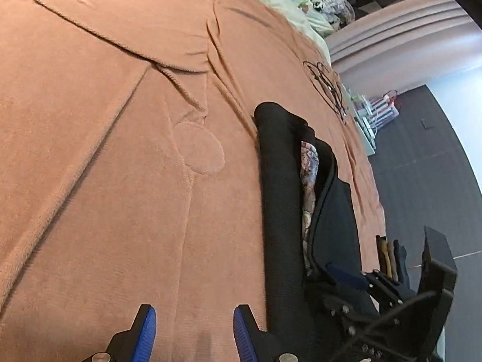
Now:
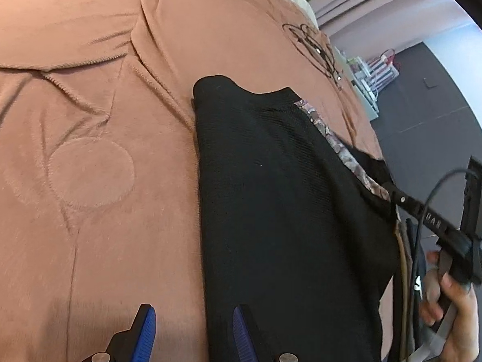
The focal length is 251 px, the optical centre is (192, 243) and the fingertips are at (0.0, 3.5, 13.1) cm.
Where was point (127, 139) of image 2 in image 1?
[219, 133]
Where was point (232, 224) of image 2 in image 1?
[282, 208]
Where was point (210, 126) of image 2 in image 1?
[268, 138]
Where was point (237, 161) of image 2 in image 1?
[284, 166]
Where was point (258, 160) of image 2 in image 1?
[297, 167]
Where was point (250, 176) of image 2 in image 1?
[291, 178]
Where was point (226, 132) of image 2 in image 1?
[277, 144]
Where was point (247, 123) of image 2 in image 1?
[291, 140]
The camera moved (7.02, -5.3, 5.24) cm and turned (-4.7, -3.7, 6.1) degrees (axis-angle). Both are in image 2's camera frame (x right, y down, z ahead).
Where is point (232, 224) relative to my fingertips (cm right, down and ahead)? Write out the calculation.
Match in image 1: (282, 208)
Lens distortion: too large to triangulate
Estimated depth: about 17.7 cm
Right of the camera = (x - centre x) * depth / focal length = (232 - 192) * 17.7 / 251 = 2.8 cm
Down from the camera = (y - centre y) * depth / focal length = (224 - 243) * 17.7 / 251 = -1.3 cm
From the fingertips = (right, down, depth) - fingertips = (2.8, -1.3, 17.7) - (0.0, 3.5, 13.1) = (2.8, -4.8, 4.6) cm
Between the fingers? no
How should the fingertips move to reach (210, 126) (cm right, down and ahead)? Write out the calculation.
Match in image 1: (268, 138)
Lens distortion: too large to triangulate
Estimated depth: about 18.3 cm
Right of the camera: about 1.4 cm
Down from the camera: about -9.2 cm
From the fingertips = (right, down, depth) - fingertips = (1.4, -9.2, 18.3) - (0.0, 3.5, 13.1) = (1.4, -12.7, 5.2) cm
Between the fingers? no
